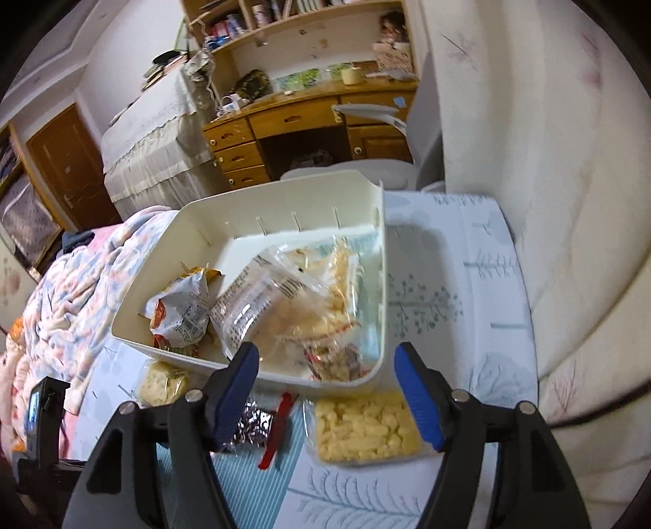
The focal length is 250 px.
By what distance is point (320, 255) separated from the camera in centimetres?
26.7

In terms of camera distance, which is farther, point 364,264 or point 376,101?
point 376,101

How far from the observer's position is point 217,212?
34.6cm

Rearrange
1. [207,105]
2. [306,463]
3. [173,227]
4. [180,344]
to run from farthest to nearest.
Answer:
[207,105], [173,227], [180,344], [306,463]

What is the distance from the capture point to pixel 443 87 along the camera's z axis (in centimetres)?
24.5

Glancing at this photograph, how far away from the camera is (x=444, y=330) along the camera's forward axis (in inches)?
8.79

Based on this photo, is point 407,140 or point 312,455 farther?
point 407,140

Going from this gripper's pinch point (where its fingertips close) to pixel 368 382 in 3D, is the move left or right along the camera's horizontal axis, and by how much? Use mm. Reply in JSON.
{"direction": "right", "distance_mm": 24}

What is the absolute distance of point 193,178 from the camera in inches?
50.27

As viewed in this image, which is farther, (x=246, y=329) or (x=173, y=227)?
(x=173, y=227)

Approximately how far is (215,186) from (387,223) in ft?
4.717

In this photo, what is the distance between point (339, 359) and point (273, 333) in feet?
0.204

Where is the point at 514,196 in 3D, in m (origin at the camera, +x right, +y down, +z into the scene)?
(0.259, -0.116, 0.258)

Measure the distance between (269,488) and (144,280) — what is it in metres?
0.288

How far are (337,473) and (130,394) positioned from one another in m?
0.308

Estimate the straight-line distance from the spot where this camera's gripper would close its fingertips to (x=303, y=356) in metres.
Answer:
0.105

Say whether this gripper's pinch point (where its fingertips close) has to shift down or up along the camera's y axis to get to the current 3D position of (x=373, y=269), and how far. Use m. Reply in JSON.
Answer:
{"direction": "up", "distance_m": 0.047}

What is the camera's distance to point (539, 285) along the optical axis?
7.21 inches

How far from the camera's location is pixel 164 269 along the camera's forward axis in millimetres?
299

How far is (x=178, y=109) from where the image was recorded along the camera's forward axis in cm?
100.9

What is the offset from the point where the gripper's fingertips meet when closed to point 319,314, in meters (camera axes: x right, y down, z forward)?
(-0.008, -0.006, 0.093)

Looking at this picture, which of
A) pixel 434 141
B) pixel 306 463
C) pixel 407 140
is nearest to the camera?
pixel 306 463

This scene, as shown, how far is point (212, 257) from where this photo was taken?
373 millimetres

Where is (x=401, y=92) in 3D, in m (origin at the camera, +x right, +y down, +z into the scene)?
(0.293, -0.736, 0.738)

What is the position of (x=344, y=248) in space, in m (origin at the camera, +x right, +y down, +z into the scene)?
(0.018, -0.033, 0.259)

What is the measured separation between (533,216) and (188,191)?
1.700m

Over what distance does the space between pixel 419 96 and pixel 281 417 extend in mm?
803
